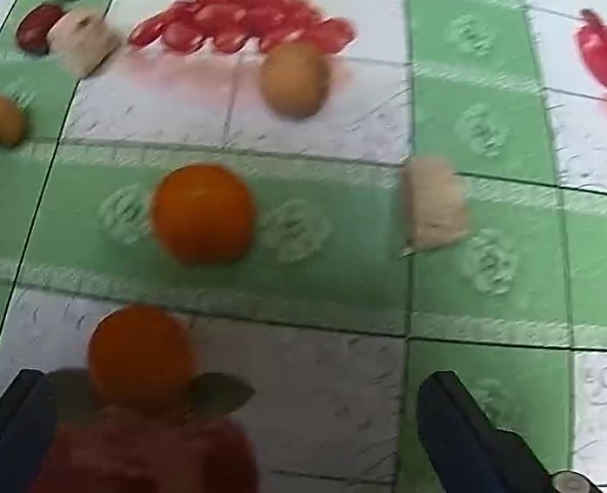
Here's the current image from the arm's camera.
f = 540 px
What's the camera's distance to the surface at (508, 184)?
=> Approx. 18.5 cm
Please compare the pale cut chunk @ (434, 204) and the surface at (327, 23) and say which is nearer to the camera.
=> The pale cut chunk @ (434, 204)
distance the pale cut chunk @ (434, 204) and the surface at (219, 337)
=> Approx. 7.7 cm
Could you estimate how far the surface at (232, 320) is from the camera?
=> Approx. 16.6 cm
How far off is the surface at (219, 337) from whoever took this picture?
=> Approx. 16.4 cm
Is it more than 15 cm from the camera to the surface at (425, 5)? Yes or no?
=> Yes
